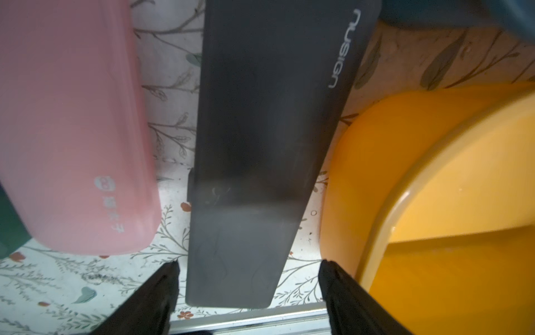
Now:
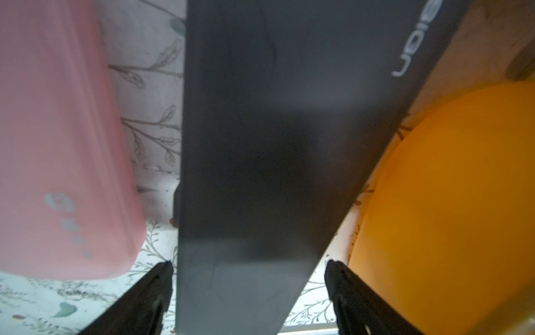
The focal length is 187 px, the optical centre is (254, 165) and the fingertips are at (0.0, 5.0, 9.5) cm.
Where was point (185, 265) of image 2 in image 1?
[196, 233]
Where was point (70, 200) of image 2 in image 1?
[113, 181]
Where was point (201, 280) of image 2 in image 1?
[207, 247]
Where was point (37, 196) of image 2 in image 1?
[88, 180]
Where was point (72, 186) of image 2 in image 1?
[114, 173]
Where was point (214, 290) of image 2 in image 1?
[218, 256]
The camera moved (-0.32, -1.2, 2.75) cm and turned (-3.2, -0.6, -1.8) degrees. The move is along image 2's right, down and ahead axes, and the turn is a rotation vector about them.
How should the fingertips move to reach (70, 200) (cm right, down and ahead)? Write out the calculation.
Match in image 1: (113, 181)
Lens distortion: small
Corrected for the turn = (113, 181) rotated by (3.2, 0.6, 1.8) degrees = (116, 166)
Parallax in x = 116 - 70 = 46 px
Pixels from centre = 116 - 254 = -138 px
Depth = (focal length × move right - pixels from centre × move ahead) / parallax = (187 × (-0.32) - (-138) × 2.75) / 46 = (-59.84 - (-379.5)) / 46 = 319.66 / 46 = 6.9 cm
Right of the camera = (x - centre x) × depth / focal length = (70 - 254) × 6.9 / 187 = -6.8 cm
Down from the camera = (y - centre y) × depth / focal length = (200 - 165) × 6.9 / 187 = 1.3 cm
From the fingertips = (right, down, depth) - fingertips = (-6.8, 1.3, 6.9) - (0.0, 5.0, 9.5) = (-6.8, -3.7, -2.6) cm
Between the fingers? no
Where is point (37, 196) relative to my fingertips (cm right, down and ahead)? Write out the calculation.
Match in image 1: (88, 180)
Lens distortion: small
Corrected for the turn = (88, 180) rotated by (3.2, 0.6, 1.8) degrees = (92, 164)
Parallax in x = 92 - 37 = 55 px
Pixels from centre = 92 - 254 = -162 px
Depth = (focal length × move right - pixels from centre × move ahead) / parallax = (187 × (-0.32) - (-162) × 2.75) / 55 = (-59.84 - (-445.5)) / 55 = 385.66 / 55 = 7.0 cm
Right of the camera = (x - centre x) × depth / focal length = (37 - 254) × 7.0 / 187 = -8.1 cm
Down from the camera = (y - centre y) × depth / focal length = (196 - 165) × 7.0 / 187 = 1.2 cm
From the fingertips = (right, down, depth) - fingertips = (-8.1, 1.2, 7.0) - (0.0, 5.0, 9.5) = (-8.1, -3.8, -2.5) cm
Between the fingers? no
